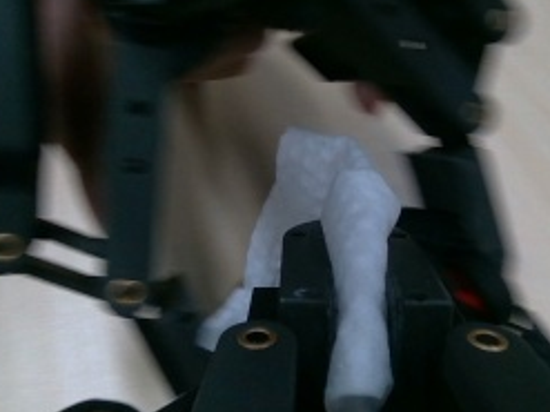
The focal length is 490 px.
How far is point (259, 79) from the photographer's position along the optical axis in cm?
19.4

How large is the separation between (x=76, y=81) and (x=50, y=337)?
76 mm

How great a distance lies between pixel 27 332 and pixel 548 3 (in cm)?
26.6

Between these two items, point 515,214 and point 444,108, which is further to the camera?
point 515,214

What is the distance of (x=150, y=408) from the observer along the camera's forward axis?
0.124 m

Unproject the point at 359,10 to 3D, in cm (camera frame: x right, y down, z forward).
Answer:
(1.6, -3.7, 9.3)

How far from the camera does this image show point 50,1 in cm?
8.5

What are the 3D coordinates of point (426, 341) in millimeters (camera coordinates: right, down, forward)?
(22, 19, 68)

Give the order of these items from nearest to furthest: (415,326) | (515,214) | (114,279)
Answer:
(415,326), (114,279), (515,214)

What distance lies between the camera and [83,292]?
0.308 ft

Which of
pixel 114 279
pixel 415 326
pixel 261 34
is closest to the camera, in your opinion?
pixel 415 326

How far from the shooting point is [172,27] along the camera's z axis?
0.090 meters

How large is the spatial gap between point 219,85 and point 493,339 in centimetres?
15.1

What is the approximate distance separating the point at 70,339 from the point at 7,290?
0.081 ft

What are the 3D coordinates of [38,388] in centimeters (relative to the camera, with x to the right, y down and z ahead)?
(-6.1, 4.7, 12.6)

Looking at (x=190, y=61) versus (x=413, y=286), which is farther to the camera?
(x=190, y=61)

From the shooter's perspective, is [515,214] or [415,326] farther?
[515,214]

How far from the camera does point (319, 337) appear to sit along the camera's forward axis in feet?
0.232

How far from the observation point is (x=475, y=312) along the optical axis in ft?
0.368

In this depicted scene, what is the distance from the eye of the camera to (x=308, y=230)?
0.093 meters

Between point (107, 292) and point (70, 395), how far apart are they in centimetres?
5.3

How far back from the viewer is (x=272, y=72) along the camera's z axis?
196mm

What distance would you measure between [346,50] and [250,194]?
0.070m
